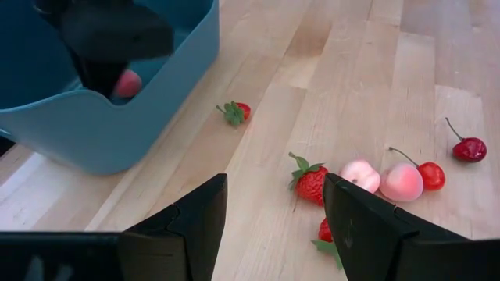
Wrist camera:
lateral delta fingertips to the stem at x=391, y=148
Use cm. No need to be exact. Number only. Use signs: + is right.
13
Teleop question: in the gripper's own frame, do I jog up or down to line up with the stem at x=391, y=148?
down
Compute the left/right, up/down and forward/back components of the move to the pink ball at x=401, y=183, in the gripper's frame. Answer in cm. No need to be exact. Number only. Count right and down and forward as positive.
[11, 4, 8]
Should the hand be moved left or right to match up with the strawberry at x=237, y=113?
left
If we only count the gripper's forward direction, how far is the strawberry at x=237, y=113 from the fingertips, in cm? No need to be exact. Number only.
17
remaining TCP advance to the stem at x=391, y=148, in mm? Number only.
140
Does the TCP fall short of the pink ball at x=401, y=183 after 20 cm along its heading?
no
